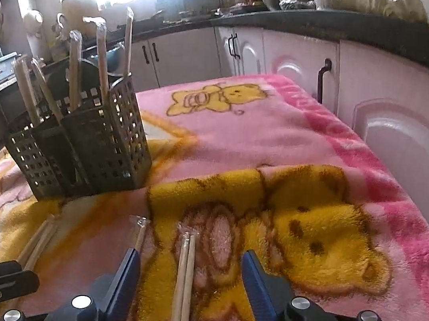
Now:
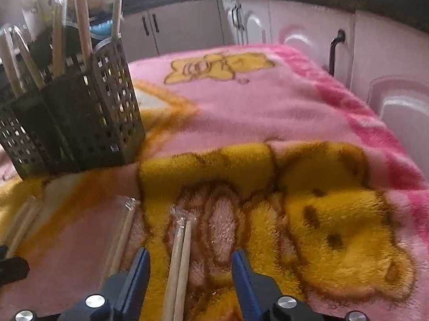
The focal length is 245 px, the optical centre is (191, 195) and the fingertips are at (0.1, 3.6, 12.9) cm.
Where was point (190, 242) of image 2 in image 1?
[194, 252]
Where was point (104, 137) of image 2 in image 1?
[117, 164]
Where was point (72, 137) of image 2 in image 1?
[88, 163]
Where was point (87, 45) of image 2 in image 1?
[105, 83]
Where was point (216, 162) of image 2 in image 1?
[214, 186]
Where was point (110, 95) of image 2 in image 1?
[123, 127]
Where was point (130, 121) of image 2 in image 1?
[139, 150]
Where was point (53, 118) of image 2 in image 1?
[72, 146]
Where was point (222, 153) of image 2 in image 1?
[219, 178]
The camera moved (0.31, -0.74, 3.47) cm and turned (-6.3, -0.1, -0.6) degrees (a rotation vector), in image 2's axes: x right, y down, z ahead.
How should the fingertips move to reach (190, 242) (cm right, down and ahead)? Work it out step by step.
In image 1: (194, 252)
Lens distortion: small
Without the rotation = (194, 252) rotated by (6.3, 0.1, 0.6) degrees = (194, 224)
Shift in y = 224 - 242 = -18 px
Pixels from centre = 224 - 195 = 29 px
Depth = (focal length · move down - pixels from centre · move ahead) / shift = (245 · (-0.74) - 29 · 3.47) / (-18) = (-181.3 - 100.63) / (-18) = -281.93 / (-18) = 15.7 cm
Right of the camera = (x - centre x) · depth / focal length = (190 - 191) · 15.7 / 245 = -0.1 cm
Down from the camera = (y - centre y) · depth / focal length = (242 - 195) · 15.7 / 245 = 3.0 cm
From the fingertips = (right, down, depth) - fingertips = (-0.1, 3.0, 15.7) - (0.1, 3.6, 12.9) = (-0.2, -0.6, 2.8) cm
Between the fingers? no
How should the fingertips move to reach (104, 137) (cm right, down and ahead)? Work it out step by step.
In image 1: (117, 164)
Lens distortion: too large to triangulate
Estimated depth ≈ 21.5 cm
Right of the camera ≈ -8.2 cm
Down from the camera ≈ -5.5 cm
From the fingertips = (right, down, depth) - fingertips = (-8.2, -5.5, 21.5) - (0.1, 3.6, 12.9) = (-8.3, -9.1, 8.6) cm
Between the fingers? no
